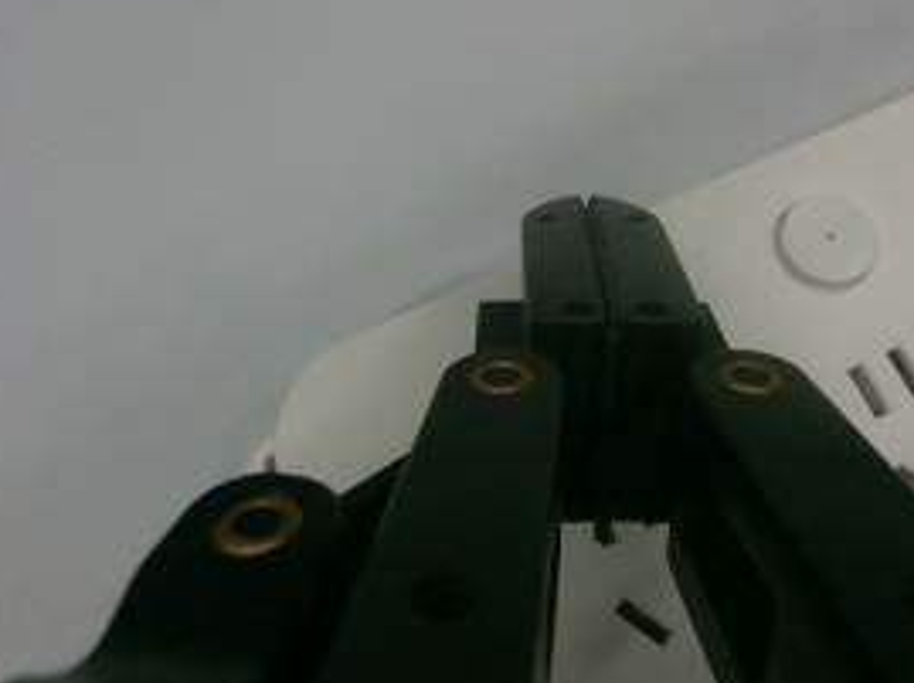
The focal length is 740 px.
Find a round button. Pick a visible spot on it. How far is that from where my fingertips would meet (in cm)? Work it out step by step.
Where the fingertips would meet: at (566, 267), depth ≈ 10.8 cm
Round button: at (830, 239), depth ≈ 11.1 cm
Ahead = object depth - fingertip depth = 11.1 - 10.8 = 0.3 cm
Right of the fingertips ≈ 4.0 cm
Down from the fingertips ≈ -0.4 cm
Straight-line distance = sqrt(ahead^2 + right^2 + down^2) = sqrt(0.3^2 + 4.0^2 + (-0.4)^2) = 4.0 cm
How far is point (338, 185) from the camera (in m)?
0.155
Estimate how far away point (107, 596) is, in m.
0.130
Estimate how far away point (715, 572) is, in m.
0.071
